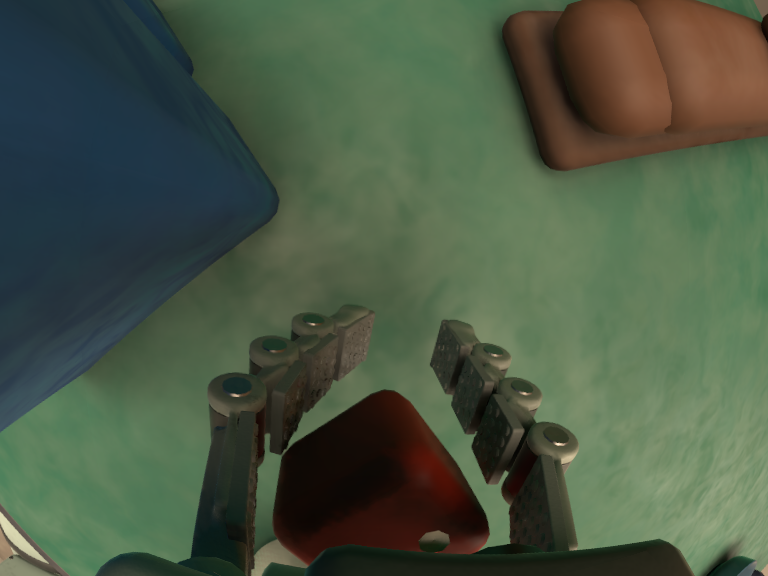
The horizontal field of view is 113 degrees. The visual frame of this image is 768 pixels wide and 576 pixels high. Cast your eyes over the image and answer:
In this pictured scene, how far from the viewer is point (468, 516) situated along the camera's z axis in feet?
0.258

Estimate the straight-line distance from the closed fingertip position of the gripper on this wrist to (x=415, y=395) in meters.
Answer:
0.076

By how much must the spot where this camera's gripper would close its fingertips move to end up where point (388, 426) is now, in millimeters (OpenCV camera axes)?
(-4, 7, -63)

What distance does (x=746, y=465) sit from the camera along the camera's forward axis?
12.00 inches

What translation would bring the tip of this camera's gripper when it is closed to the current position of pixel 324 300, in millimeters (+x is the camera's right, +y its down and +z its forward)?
(-35, -18, 50)

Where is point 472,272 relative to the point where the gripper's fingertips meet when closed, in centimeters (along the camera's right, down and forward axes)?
(4.3, -3.3, 5.9)

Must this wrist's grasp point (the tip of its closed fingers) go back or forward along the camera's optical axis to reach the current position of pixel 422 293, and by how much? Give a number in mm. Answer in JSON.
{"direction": "forward", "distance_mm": 57}

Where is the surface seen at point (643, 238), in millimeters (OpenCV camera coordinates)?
(176, -34, 221)

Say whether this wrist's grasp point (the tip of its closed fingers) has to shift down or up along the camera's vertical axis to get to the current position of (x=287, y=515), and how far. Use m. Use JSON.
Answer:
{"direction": "down", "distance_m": 0.026}

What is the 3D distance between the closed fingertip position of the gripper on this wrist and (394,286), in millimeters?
60

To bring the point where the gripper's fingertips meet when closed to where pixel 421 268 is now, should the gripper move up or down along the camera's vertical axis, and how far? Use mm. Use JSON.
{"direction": "up", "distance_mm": 35}

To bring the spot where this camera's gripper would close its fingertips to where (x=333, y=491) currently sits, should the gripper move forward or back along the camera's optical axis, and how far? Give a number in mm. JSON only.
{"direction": "back", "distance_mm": 73}

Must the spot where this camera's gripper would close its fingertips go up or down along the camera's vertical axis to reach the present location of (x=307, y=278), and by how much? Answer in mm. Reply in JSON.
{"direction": "up", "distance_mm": 30}

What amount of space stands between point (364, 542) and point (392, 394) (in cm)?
4.1

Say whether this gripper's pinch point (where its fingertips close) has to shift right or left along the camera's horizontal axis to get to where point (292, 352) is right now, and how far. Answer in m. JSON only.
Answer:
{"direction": "left", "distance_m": 0.031}

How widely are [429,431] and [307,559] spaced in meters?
0.046

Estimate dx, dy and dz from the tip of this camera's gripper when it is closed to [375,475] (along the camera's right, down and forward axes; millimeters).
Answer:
(-6, 14, -74)

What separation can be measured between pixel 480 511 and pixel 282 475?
0.168 feet

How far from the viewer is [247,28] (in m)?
0.168

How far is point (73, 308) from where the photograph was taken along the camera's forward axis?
6.5 centimetres
